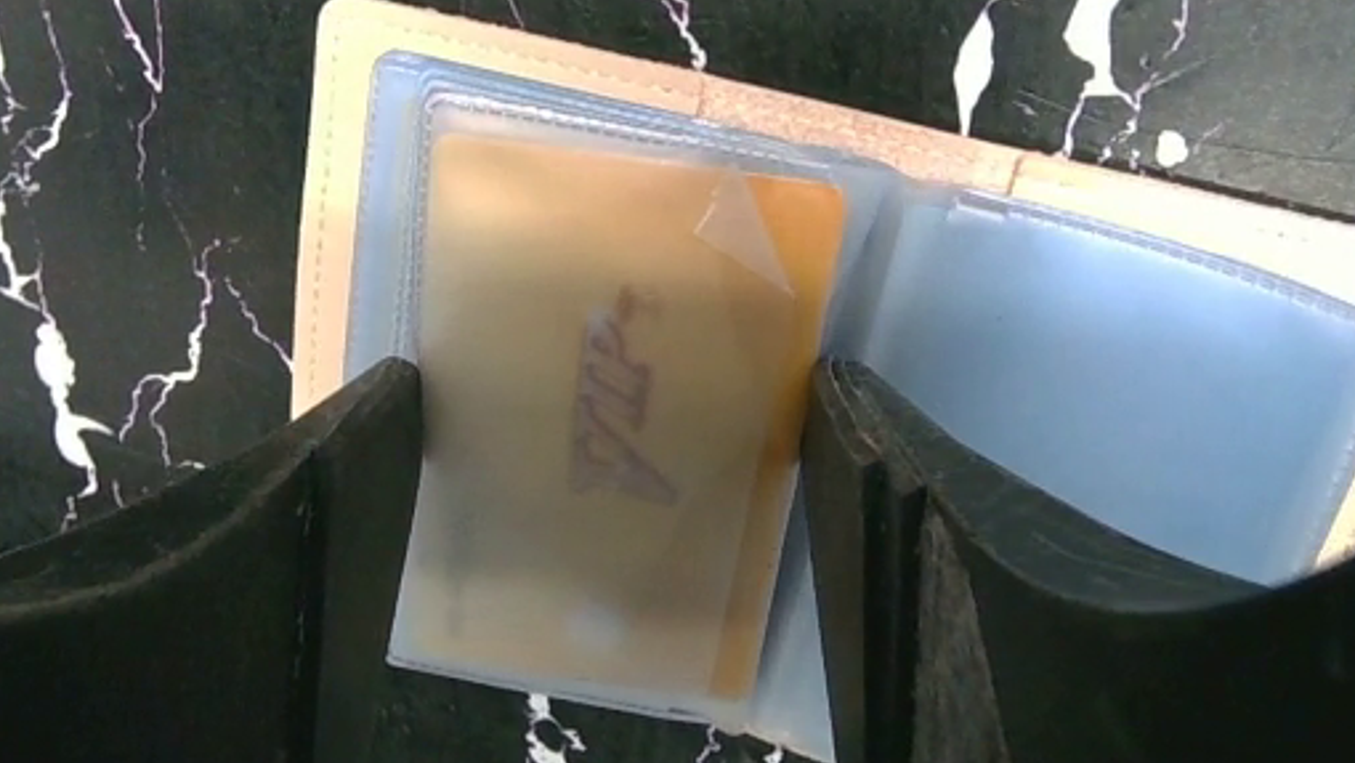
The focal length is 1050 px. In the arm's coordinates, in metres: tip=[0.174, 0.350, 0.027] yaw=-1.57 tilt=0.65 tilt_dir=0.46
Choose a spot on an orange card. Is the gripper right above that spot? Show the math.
Orange card: pixel (623, 416)
Spot straight below the gripper: (617, 380)
Gap right in the picture: about 0.001 m
Gap up in the picture: about -0.005 m
Picture right, in the arm's axes = (cos(yaw), sin(yaw)) = (cos(-1.57), sin(-1.57)) = (0.001, -1.000)
Picture up, in the arm's axes = (-sin(yaw), cos(yaw)) = (1.000, 0.001)
Move = gap right * picture right + gap up * picture up = 0.001 * (0.001, -1.000) + (-0.005) * (1.000, 0.001) = (-0.005, -0.001) m
Goal = tip + move = (0.174, 0.350) + (-0.005, -0.001) = (0.169, 0.349) m
Distance to move = sqrt((-0.005)^2 + (-0.001)^2) = 0.005 m
Lined up (within 0.02 m)? 0.005 < 0.02, so yes
